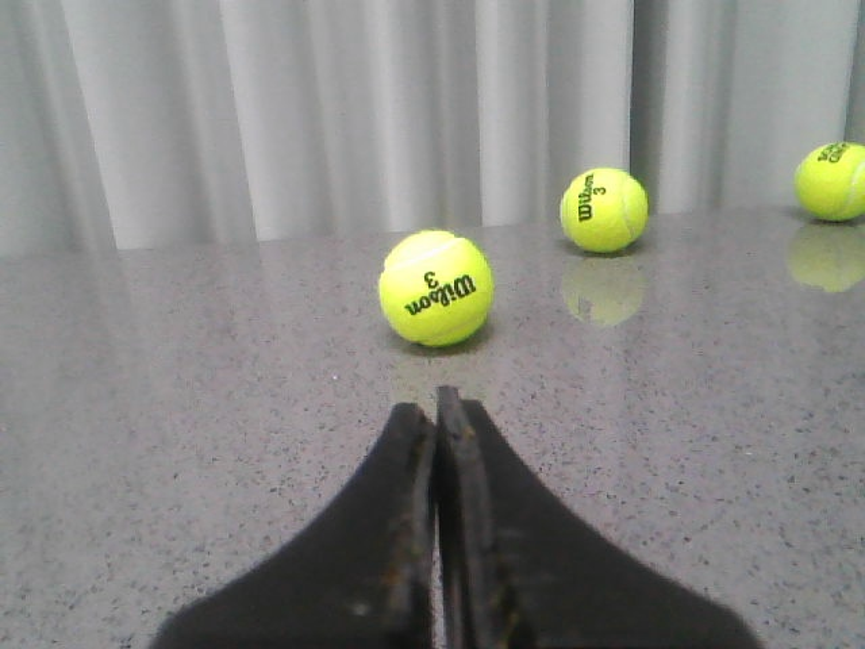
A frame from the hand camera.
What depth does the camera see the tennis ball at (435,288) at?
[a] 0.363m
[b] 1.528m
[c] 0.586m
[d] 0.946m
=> a
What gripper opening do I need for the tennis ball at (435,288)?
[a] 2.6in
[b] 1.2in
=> a
